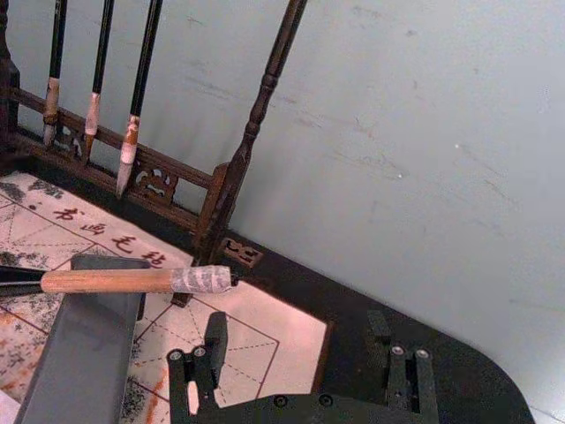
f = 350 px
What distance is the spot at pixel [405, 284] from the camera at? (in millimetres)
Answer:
428 mm
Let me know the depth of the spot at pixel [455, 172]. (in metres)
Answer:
0.367 m
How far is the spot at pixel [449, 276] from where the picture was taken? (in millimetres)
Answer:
409 mm
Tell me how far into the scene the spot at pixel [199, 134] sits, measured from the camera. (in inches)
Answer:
17.0 in
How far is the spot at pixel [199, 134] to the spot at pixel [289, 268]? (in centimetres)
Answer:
19.9 cm
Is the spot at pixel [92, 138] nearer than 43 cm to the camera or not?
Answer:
Yes
